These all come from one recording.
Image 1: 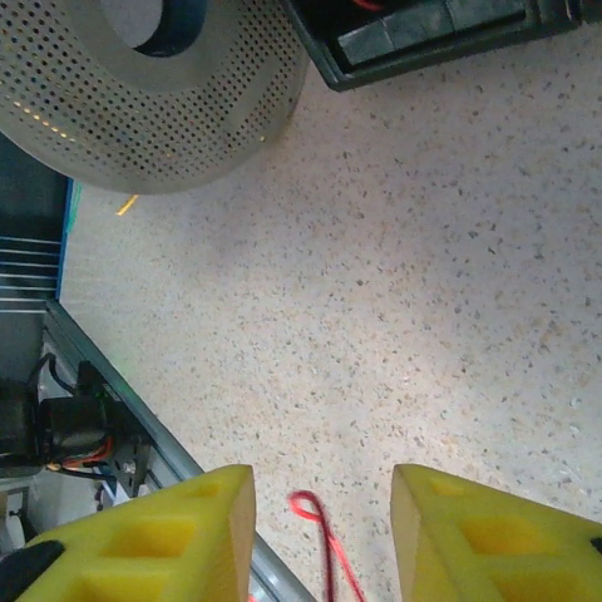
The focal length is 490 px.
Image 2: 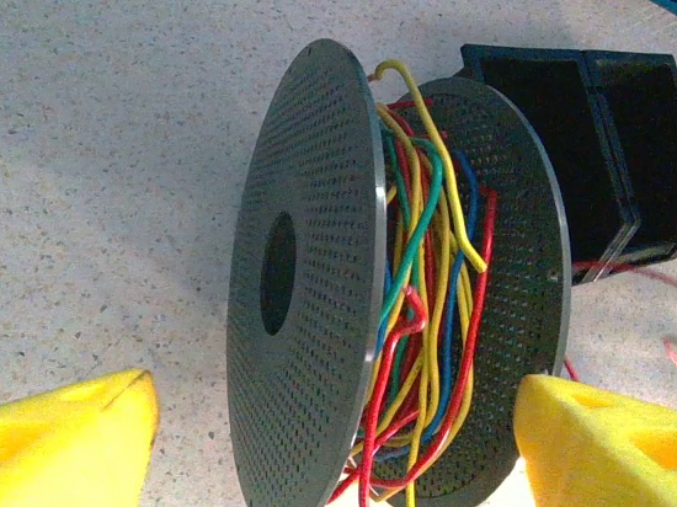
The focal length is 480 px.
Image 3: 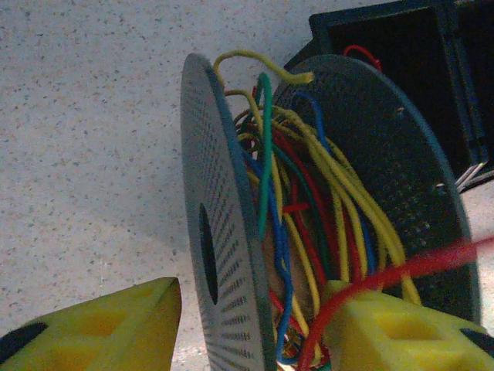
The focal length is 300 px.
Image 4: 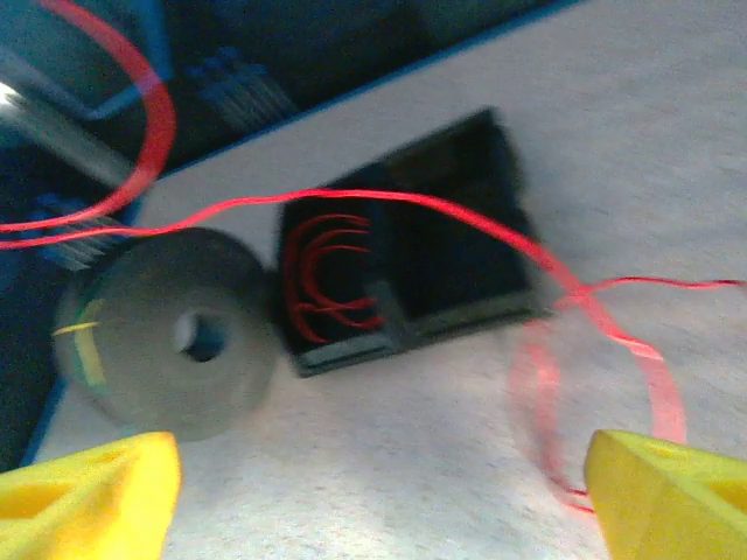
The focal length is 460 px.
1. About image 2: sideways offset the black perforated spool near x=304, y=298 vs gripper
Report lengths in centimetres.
1.1 cm left or so.
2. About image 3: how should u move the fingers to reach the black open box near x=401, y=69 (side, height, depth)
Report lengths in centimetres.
The fingertips need to go 13.7 cm right, 4.2 cm up and 22.8 cm forward.
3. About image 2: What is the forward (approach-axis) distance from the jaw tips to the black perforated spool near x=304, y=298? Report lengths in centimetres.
About 7.3 cm.
